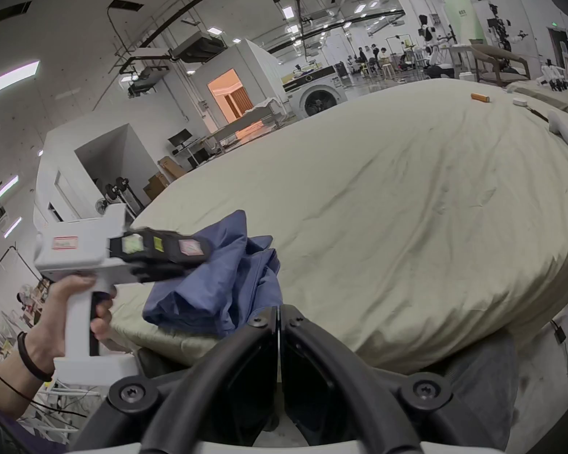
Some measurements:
* **closest between the surface at 121,156 and the surface at 338,191:** The surface at 338,191.
* **the surface at 360,225 depth:** 11 inches.
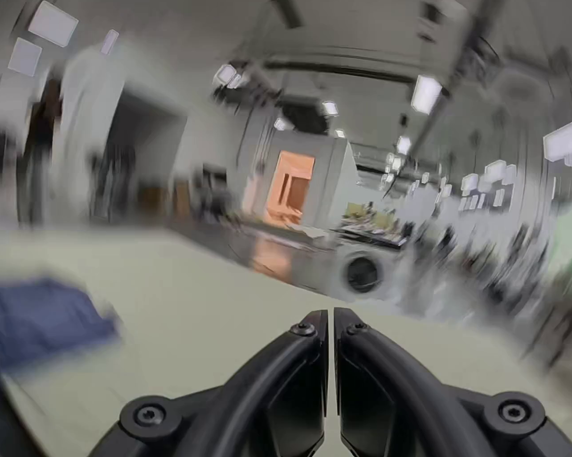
* **closest between the surface at 295,110 and the surface at 331,21:** The surface at 331,21.
* **the surface at 520,87 depth:** 84 inches.
